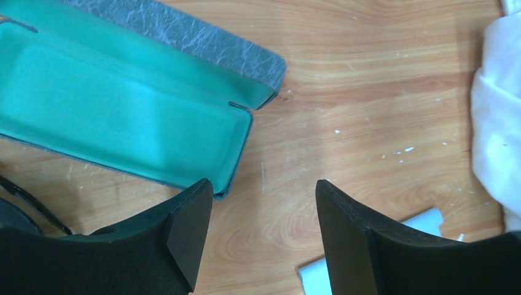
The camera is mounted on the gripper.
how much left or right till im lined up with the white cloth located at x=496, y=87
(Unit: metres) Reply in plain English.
The lateral move that lines the hand up with the white cloth located at x=496, y=87 is 0.19 m right.

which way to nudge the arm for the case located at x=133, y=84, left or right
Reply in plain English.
To bring the tool in line with the case located at x=133, y=84, nudge it left.

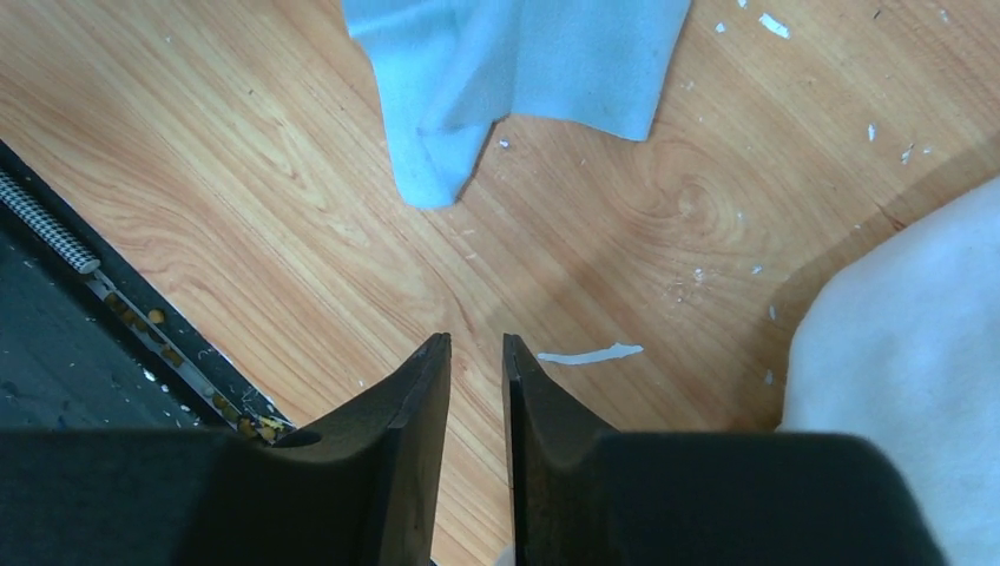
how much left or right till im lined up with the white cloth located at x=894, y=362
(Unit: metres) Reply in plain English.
The lateral move that lines the hand up with the white cloth located at x=894, y=362 is 0.10 m right.

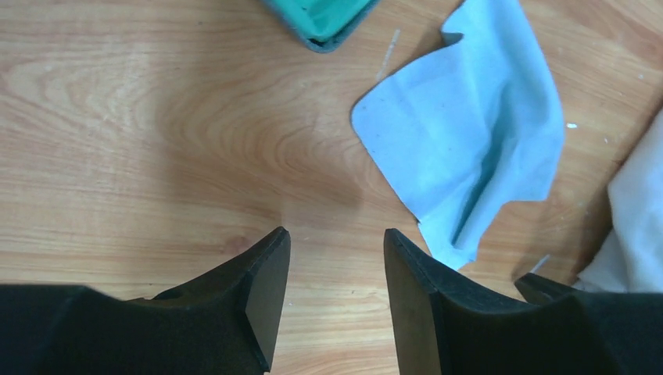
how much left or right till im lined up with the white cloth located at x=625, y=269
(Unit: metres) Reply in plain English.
The lateral move that lines the hand up with the white cloth located at x=625, y=269 is 0.20 m right.

